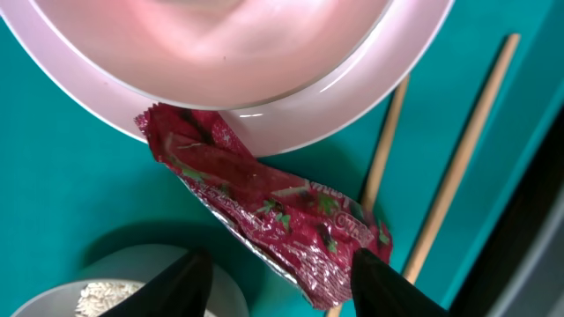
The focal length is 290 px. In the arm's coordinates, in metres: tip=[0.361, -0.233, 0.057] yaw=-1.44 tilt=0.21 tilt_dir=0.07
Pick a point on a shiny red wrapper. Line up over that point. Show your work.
Shiny red wrapper: pixel (264, 198)
Going straight down, the gripper lands at: (279, 229)
Offset right in the image ≈ -0.006 m
Offset up in the image ≈ 0.014 m
Image right, in the arm's axes = (cos(yaw), sin(yaw)) = (cos(-1.44), sin(-1.44)) = (0.130, -0.991)
Image up, in the arm's axes = (-sin(yaw), cos(yaw)) = (0.991, 0.130)
Move = offset right × image right + offset up × image up = -0.006 × (0.130, -0.991) + 0.014 × (0.991, 0.130) = (0.013, 0.008) m
Target = tip + move = (0.361, -0.233) + (0.013, 0.008) = (0.374, -0.225) m
Distance to move = √(0.013² + 0.008²) = 0.015 m
Lined up before moving (within 0.02 m)? 0.015 < 0.02, so yes
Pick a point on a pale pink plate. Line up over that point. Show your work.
Pale pink plate: pixel (238, 61)
Going straight down, the gripper lands at: (279, 229)
Offset right in the image ≈ -0.019 m
Offset up in the image ≈ 0.067 m
Image right, in the arm's axes = (cos(yaw), sin(yaw)) = (cos(-1.44), sin(-1.44)) = (0.130, -0.991)
Image up, in the arm's axes = (-sin(yaw), cos(yaw)) = (0.991, 0.130)
Move = offset right × image right + offset up × image up = -0.019 × (0.130, -0.991) + 0.067 × (0.991, 0.130) = (0.064, 0.028) m
Target = tip + move = (0.361, -0.233) + (0.064, 0.028) = (0.425, -0.205) m
Distance to move = √(0.064² + 0.028²) = 0.070 m
Lined up before moving (within 0.02 m)? 0.070 ≥ 0.02, so no
